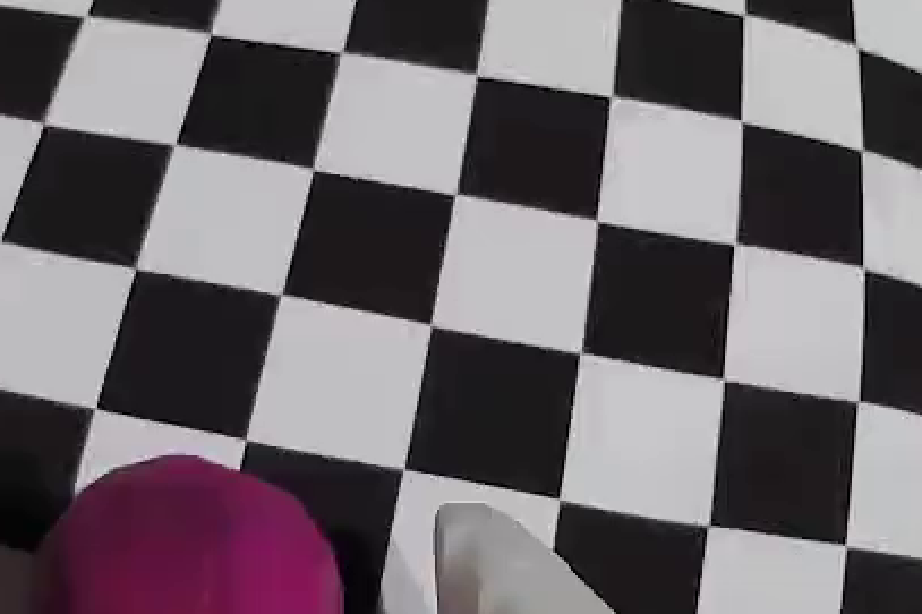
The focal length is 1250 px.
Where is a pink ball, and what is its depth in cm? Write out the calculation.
Position in the image: (186, 574)
Edge pixels: (39, 610), (340, 610)
Apparent span = 340 - 39 = 301 px
Physical span ≈ 3.1 cm
Depth = focal length · physical span / apparent span = 1250 · 3.1 / 301 = 12.9 cm
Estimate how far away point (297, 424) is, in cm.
15.7
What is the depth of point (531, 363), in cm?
16.0
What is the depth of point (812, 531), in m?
0.150
